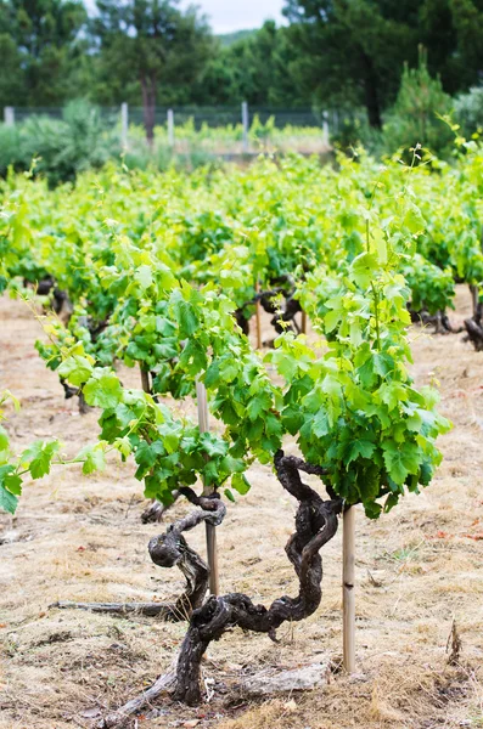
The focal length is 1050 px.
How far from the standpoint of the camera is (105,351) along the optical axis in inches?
272

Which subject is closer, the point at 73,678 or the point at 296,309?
the point at 73,678

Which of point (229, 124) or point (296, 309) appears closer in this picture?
point (296, 309)

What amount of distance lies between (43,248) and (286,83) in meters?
38.1

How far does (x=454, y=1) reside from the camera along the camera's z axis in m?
26.8

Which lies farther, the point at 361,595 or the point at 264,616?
the point at 361,595

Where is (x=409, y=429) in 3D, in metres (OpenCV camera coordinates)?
(0.56, 0.22, 3.50)

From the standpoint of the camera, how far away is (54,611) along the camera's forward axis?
4809 mm

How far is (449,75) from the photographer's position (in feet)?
93.4

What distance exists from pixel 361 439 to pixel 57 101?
3945 cm

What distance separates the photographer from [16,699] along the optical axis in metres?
3.97

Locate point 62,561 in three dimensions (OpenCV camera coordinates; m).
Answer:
(-0.93, 1.03, 5.48)

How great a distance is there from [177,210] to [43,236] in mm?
1257

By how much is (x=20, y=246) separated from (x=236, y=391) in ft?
7.13

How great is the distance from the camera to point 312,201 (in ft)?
36.9

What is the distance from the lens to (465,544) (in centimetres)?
550

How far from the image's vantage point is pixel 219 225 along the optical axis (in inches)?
383

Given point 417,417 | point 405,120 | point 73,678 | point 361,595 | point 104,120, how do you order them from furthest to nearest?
point 104,120 > point 405,120 > point 361,595 > point 73,678 > point 417,417

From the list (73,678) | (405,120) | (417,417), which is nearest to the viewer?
(417,417)

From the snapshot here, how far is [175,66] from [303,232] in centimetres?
3443

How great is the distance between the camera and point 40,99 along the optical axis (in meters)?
40.8

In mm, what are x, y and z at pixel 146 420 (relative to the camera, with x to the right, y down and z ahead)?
(-349, 208, 3861)

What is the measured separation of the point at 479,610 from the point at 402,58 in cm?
2700
